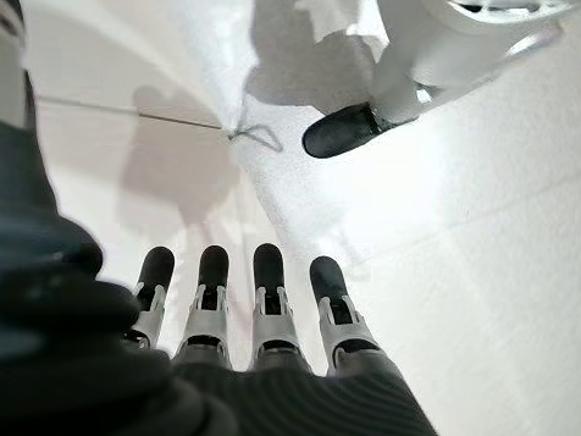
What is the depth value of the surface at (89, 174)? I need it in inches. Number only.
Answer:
7.4
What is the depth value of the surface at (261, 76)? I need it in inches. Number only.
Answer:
24.0
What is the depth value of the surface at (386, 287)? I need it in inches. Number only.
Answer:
26.2
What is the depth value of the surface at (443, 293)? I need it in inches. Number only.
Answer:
26.3
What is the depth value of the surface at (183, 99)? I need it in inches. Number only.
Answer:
16.5
